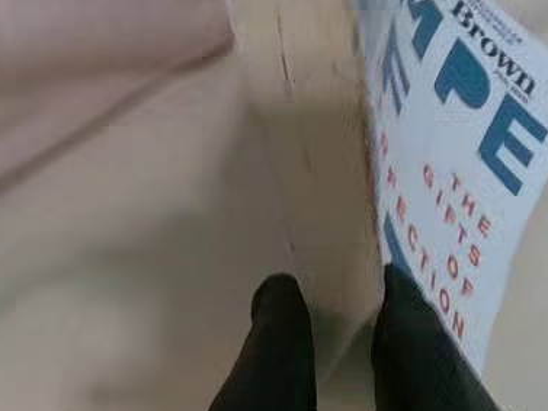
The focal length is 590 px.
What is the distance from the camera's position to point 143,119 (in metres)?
0.246

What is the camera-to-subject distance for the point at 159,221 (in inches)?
8.76

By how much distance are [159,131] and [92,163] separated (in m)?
0.029

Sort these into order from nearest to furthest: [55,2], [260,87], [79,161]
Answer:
[260,87] < [55,2] < [79,161]

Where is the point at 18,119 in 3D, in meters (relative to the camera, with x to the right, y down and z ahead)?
(-0.093, -0.031, 0.216)

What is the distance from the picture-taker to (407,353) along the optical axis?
0.244ft

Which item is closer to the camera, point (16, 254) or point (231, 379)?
point (231, 379)

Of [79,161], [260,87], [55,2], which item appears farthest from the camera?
[79,161]

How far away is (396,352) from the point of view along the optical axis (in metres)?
0.076

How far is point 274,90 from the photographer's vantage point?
70 mm

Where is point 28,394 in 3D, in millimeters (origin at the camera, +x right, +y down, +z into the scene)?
(-79, 61, 194)

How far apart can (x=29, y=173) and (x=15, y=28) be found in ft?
0.224

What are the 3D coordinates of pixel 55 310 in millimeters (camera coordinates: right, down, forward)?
(-75, 36, 207)

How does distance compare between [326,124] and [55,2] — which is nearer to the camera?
[326,124]

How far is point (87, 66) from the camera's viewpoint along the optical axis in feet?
0.703

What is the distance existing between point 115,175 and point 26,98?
43 millimetres

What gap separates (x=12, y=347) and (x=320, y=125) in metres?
0.172

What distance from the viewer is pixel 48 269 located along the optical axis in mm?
215

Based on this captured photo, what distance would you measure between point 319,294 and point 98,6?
157mm

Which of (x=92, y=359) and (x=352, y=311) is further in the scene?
(x=92, y=359)

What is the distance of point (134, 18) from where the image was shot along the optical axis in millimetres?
213

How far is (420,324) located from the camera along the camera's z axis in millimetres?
79

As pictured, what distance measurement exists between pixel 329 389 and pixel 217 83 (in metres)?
0.184
